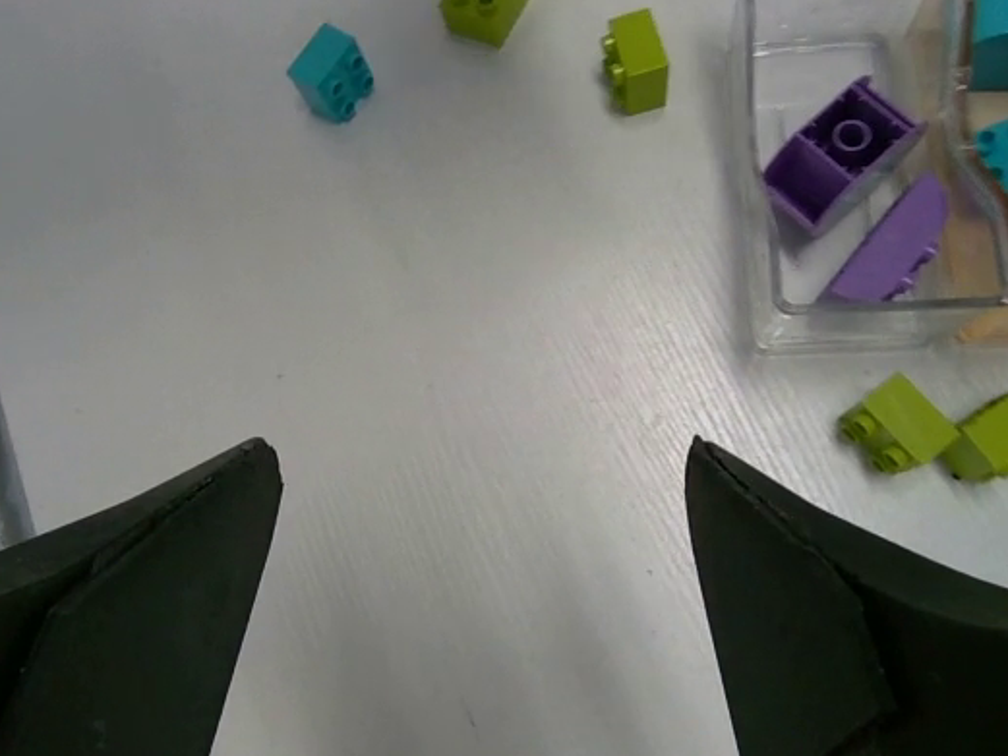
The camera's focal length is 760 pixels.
**How wide is the cyan cube at [329, 72], for grasping purposes (mm)?**
35 millimetres

**Which one is closer to the lens, the long lime green lego at [484, 0] or the purple lego at [885, 265], in this image?**
the purple lego

**From where this photo was taken, how far away is the cyan cube at [329, 72] (mm)?**
352 millimetres

